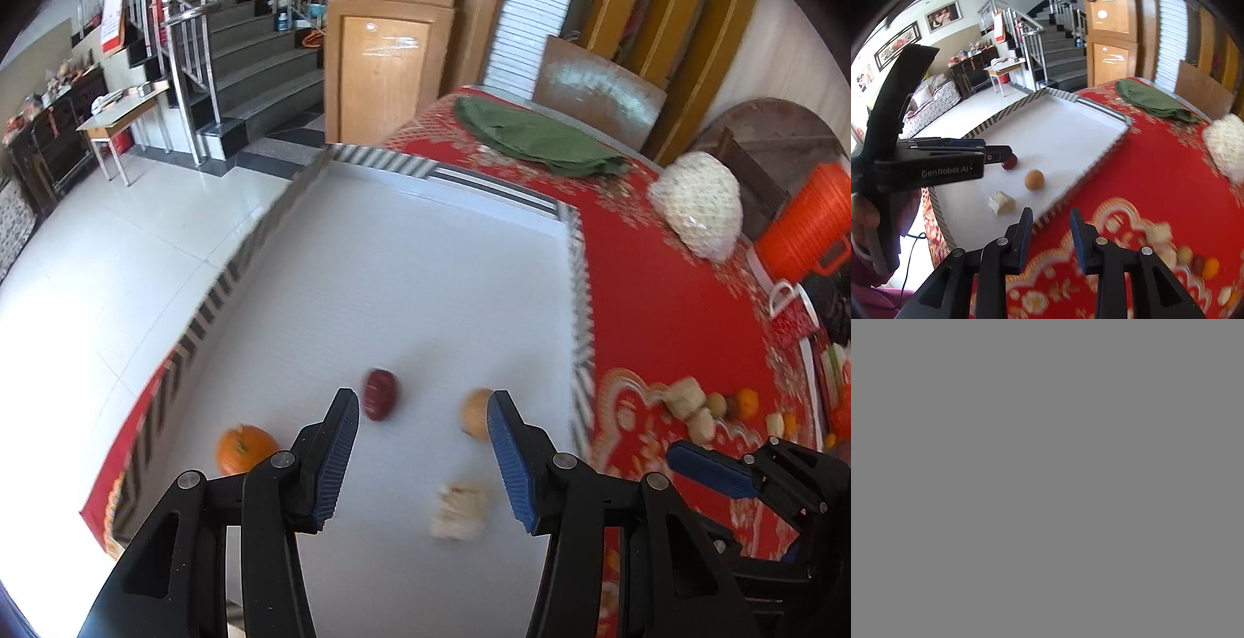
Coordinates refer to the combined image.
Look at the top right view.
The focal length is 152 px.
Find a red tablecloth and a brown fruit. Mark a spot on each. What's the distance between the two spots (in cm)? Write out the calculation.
Red tablecloth: at (1145, 184), depth ≈ 18.8 cm
Brown fruit: at (1034, 179), depth ≈ 19.1 cm
Difference across the image ≈ 16.1 cm
Depth difference = 19.1 - 18.8 = 0.3 cm
Distance = √(difference across the image² + depth difference²) = √(16.1² + 0.3²) = 16.1 cm
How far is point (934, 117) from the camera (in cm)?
227.5
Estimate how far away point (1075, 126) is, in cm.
26.9
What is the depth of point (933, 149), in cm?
9.0
